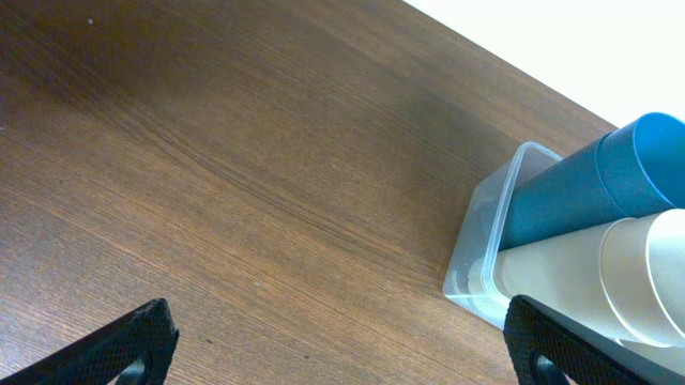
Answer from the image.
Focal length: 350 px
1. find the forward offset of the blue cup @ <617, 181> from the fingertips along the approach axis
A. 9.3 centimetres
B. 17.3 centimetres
B.
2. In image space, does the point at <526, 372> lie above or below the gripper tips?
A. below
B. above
A.
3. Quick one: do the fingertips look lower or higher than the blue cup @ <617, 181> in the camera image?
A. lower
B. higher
A.
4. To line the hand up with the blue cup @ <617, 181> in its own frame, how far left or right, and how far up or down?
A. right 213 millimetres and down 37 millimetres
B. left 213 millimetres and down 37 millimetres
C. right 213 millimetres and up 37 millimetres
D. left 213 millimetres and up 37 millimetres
A.
